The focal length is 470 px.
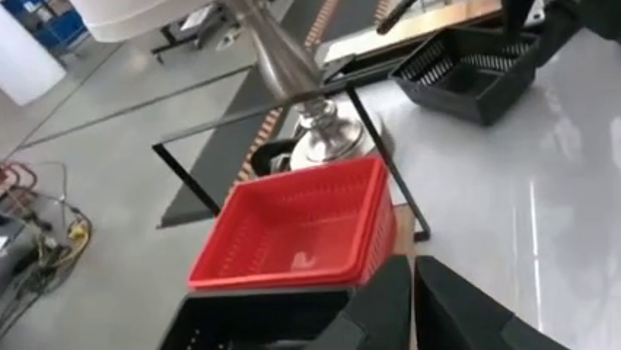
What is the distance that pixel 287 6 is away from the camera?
3930 millimetres

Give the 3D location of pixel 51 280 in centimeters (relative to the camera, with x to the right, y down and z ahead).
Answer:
(-132.7, 55.0, 258.7)

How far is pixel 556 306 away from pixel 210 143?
8.595 feet

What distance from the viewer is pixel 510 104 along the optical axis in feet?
1.659

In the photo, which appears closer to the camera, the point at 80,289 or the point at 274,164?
the point at 274,164

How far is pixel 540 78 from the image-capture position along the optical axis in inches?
20.32

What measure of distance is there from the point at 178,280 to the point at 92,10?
1.789 metres

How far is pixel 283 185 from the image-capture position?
0.430 meters

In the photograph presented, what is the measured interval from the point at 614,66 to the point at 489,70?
14.2 centimetres

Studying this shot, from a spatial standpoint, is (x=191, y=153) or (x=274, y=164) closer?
(x=274, y=164)

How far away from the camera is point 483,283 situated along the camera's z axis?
0.373 m

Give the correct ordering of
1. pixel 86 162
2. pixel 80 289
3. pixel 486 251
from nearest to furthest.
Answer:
pixel 486 251, pixel 80 289, pixel 86 162

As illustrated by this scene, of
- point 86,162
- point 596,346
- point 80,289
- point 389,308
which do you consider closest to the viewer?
point 389,308

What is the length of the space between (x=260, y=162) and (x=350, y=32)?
2.508m

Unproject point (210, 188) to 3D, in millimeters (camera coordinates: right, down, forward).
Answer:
(-494, 72, 2456)

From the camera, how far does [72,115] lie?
4.630 m

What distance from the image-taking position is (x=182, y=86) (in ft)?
12.300

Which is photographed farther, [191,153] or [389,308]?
[191,153]

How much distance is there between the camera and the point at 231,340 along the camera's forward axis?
38.8 centimetres

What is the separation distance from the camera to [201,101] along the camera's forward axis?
3.355 meters

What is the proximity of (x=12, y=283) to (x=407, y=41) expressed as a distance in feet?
9.231

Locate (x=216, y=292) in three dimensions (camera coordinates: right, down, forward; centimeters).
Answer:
(-6.9, 8.8, 35.9)
